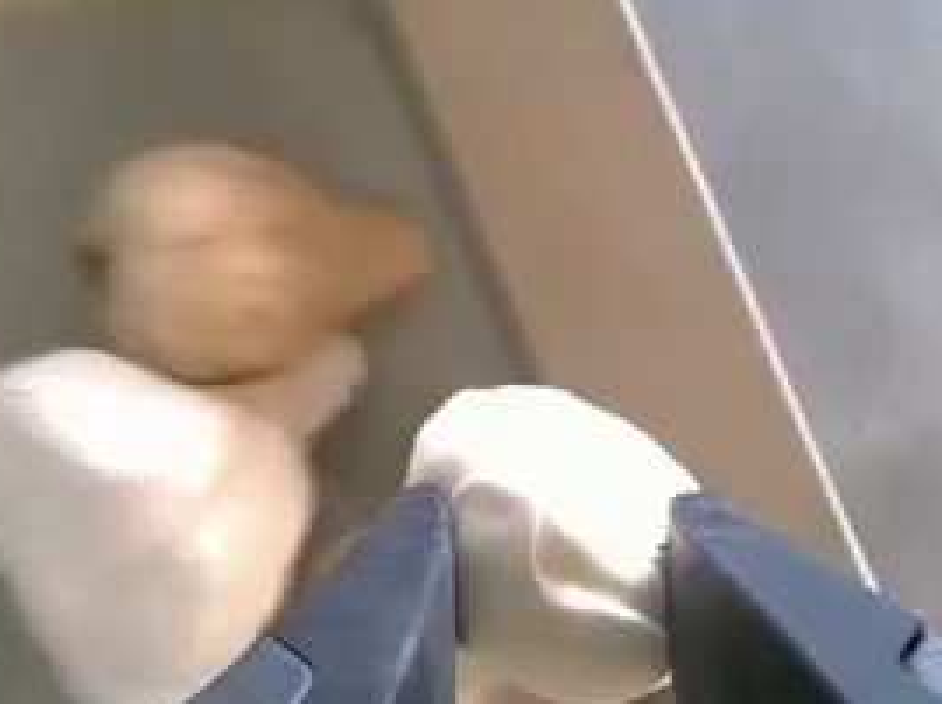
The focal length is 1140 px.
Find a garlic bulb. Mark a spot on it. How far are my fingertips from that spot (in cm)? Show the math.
Where the fingertips would meet: pixel (584, 539), depth ≈ 10.9 cm
Garlic bulb: pixel (236, 267), depth ≈ 18.3 cm
Ahead = object depth − fingertip depth = 18.3 − 10.9 = 7.4 cm
Right of the fingertips ≈ -4.9 cm
Down from the fingertips ≈ -3.1 cm
Total distance = √(ahead² + right² + down²) = √(7.4² + (-4.9)² + (-3.1)²) = 9.4 cm
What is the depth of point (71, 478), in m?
0.16
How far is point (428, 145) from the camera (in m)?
0.23
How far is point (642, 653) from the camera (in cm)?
10.4
